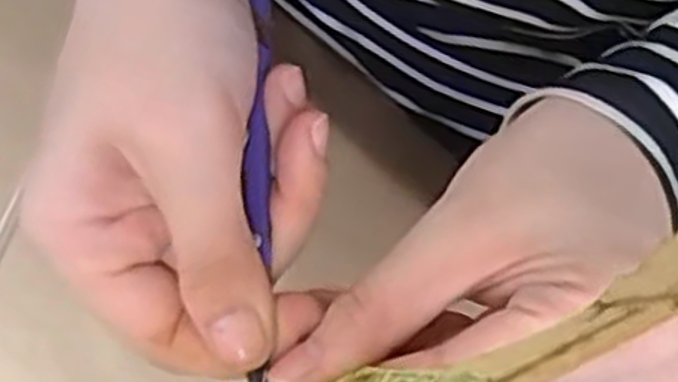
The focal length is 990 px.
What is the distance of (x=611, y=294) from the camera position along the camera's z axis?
0.198 metres

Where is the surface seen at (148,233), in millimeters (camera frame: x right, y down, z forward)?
(-45, 10, 235)

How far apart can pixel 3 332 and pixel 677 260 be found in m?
0.247

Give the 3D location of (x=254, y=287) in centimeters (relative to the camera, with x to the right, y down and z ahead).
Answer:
(-2.0, 2.2, 23.4)

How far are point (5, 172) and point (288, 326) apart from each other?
18.8 cm

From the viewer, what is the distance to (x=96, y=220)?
227mm

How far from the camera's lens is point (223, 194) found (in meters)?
0.228

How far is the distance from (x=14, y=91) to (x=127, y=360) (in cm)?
11.8

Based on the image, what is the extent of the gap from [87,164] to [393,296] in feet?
0.249

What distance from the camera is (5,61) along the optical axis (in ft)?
1.292

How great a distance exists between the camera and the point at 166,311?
0.238 metres

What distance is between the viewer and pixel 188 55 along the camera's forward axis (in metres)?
0.225

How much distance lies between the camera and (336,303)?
9.25 inches

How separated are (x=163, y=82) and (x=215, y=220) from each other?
34 millimetres

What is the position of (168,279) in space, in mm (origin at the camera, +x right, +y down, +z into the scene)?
(-41, 21, 240)

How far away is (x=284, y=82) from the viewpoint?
0.254 metres

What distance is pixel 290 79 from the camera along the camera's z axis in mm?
255
